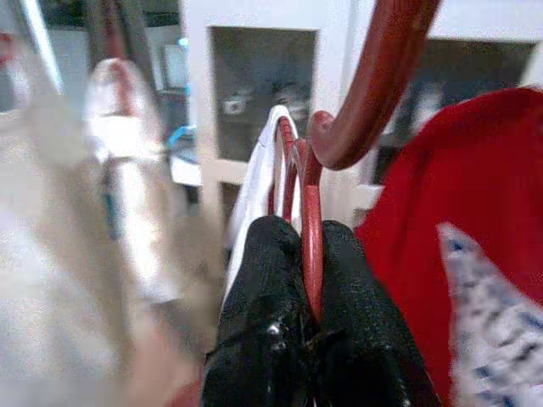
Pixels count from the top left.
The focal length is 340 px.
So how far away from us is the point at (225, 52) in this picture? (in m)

0.821 metres

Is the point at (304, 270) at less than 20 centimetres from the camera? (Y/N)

Y

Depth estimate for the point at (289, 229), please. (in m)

0.082 metres

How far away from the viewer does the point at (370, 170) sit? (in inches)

32.4 inches

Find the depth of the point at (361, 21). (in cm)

63.8 centimetres

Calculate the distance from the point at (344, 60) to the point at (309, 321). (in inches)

27.9 inches

